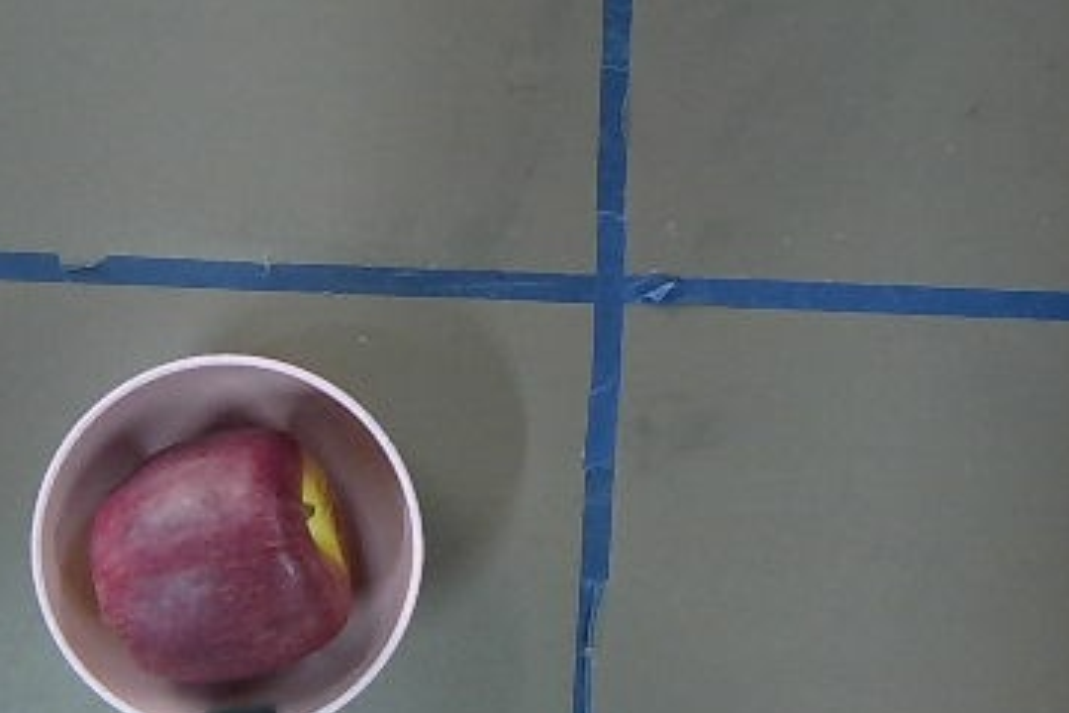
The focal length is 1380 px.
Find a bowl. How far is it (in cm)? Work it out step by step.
Pixel: (173, 402)
Opposite edges: (30, 555), (419, 534)
Apparent size = √((419 - 30)² + (555 - 534)²) = 390 px
Real size ≈ 11.9 cm
Distance from the camera = focal length · real size / apparent size = 1380 · 11.9 / 390 = 42.1 cm
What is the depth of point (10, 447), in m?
0.48
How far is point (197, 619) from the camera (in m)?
0.41
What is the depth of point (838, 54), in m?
0.47
